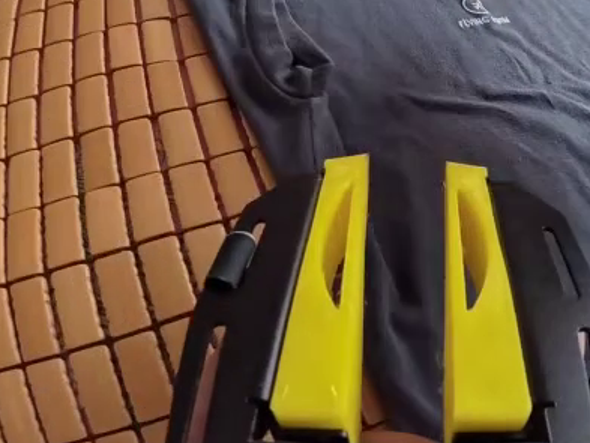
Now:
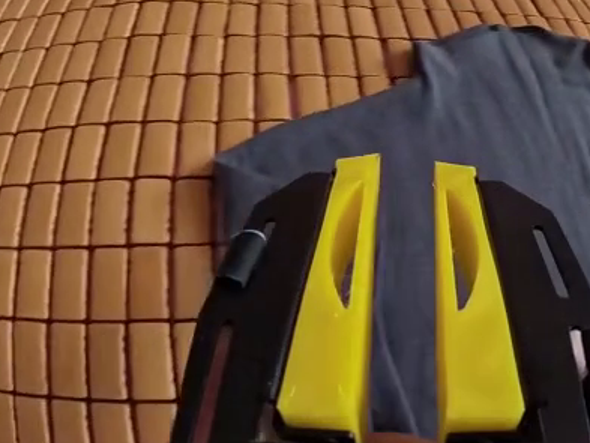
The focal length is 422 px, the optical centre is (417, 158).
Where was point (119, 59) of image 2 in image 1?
out of view
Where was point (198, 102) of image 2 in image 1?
out of view
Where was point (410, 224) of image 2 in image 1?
out of view
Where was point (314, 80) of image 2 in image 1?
out of view
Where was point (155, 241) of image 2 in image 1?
out of view
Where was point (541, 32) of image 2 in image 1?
out of view
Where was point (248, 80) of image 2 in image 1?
out of view
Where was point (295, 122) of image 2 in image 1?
out of view
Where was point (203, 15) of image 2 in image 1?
out of view
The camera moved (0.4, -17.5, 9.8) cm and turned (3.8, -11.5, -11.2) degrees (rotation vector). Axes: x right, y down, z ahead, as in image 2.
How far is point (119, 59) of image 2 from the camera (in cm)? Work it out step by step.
Same point in image 1: out of view, so can't triangulate
Estimated depth ≈ 23.3 cm
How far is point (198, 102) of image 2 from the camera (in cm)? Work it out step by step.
Same point in image 1: out of view, so can't triangulate
Estimated depth ≈ 23.3 cm
